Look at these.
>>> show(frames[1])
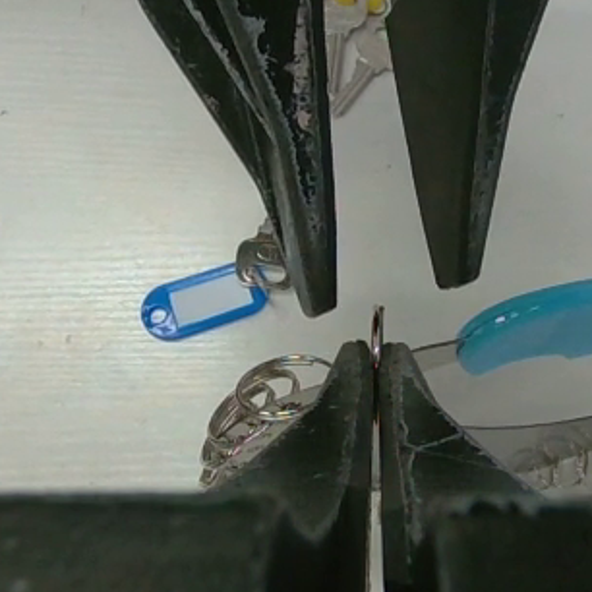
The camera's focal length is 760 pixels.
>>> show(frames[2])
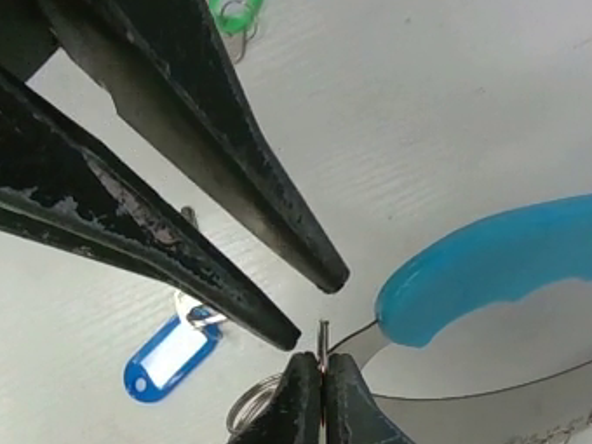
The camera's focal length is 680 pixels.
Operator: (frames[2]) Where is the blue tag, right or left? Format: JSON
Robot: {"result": "left"}
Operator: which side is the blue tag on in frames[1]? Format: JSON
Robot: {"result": "left"}
